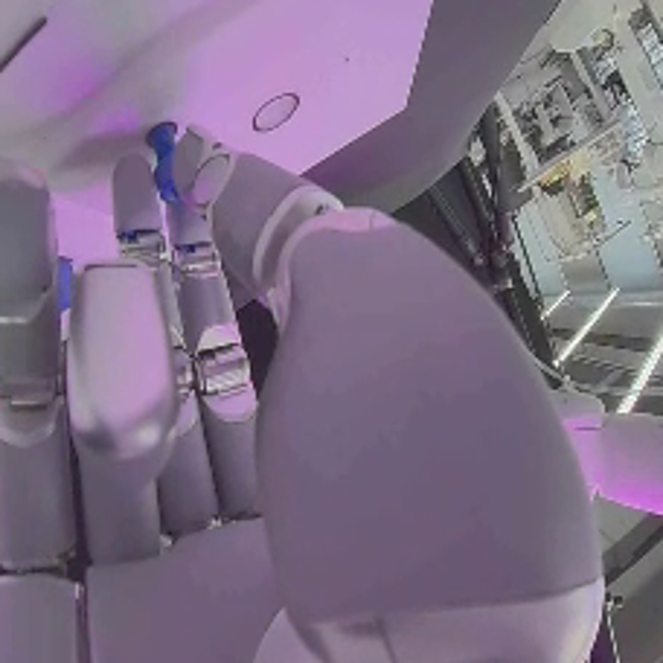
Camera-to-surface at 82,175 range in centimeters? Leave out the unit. 11.9
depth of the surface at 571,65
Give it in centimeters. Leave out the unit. 258.9
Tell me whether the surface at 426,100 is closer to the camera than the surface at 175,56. No
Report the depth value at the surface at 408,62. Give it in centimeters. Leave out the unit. 19.3
